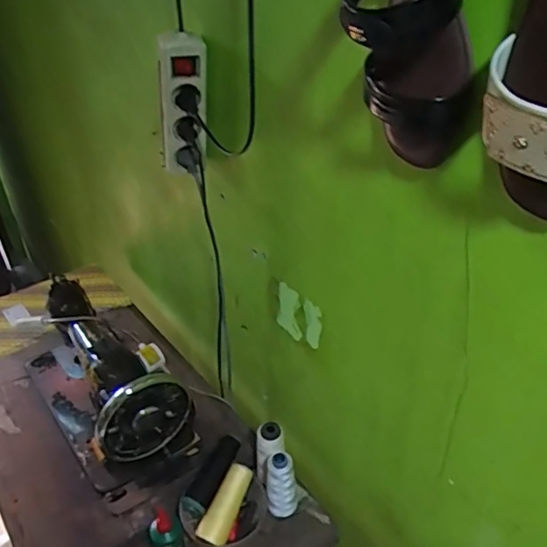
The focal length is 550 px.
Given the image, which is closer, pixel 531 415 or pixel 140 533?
pixel 531 415

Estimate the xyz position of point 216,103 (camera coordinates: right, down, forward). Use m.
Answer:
(-0.072, -0.214, 0.693)

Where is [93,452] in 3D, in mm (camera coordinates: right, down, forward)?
(-291, 290, 891)

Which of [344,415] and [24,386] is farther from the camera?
[24,386]

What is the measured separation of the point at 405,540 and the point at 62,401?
618 mm

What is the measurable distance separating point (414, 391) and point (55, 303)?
0.624 m

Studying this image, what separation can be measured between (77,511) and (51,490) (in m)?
0.067

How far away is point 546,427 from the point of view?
0.483m

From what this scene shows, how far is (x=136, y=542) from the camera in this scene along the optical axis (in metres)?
0.787

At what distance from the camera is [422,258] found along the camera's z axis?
53.3cm

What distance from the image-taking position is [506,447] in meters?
0.536

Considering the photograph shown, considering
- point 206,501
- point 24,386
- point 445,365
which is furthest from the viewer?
point 24,386

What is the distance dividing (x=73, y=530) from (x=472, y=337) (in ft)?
2.040

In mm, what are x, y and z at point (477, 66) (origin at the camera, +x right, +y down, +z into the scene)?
(143, -146, 388)

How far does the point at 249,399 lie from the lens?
0.999 metres

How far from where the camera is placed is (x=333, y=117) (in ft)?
1.788

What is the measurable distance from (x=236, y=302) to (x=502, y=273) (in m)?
0.516

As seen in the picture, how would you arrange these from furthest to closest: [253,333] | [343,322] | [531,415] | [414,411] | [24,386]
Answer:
1. [24,386]
2. [253,333]
3. [343,322]
4. [414,411]
5. [531,415]

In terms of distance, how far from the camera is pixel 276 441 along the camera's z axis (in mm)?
811

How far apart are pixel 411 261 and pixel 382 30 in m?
0.247

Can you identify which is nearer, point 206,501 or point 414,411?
point 414,411

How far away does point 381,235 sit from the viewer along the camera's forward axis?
1.872 ft

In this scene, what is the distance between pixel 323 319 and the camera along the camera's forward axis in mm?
718
